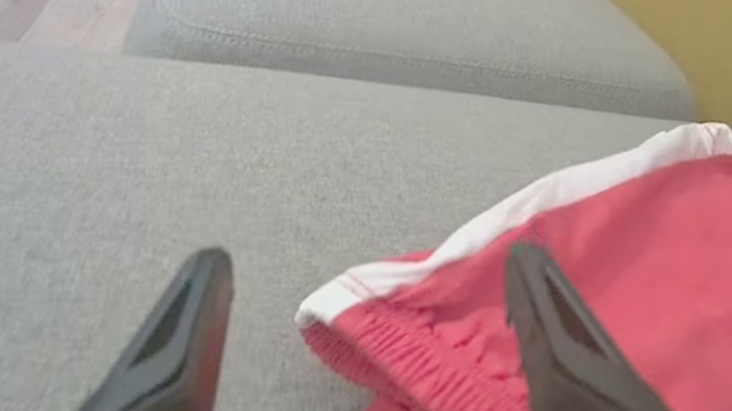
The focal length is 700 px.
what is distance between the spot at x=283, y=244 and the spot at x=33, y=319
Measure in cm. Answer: 9.5 cm
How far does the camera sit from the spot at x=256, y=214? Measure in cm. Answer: 29.2 cm
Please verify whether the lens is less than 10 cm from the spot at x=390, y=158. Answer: no
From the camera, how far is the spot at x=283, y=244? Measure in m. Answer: 0.278 m
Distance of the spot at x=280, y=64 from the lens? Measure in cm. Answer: 59.2 cm
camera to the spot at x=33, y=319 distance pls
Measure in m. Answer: 0.227 m
